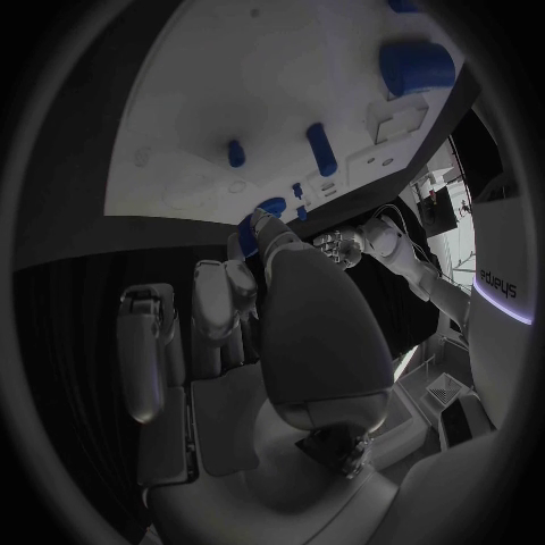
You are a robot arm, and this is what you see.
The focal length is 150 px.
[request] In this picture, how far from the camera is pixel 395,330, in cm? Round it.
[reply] 104cm.
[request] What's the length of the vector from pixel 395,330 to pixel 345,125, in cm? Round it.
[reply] 149cm.
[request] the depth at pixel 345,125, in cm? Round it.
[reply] 13cm.
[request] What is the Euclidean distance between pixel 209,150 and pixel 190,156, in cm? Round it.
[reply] 2cm.
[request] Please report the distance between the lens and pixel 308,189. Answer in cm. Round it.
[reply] 26cm.
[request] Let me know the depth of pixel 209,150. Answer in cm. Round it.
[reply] 10cm.
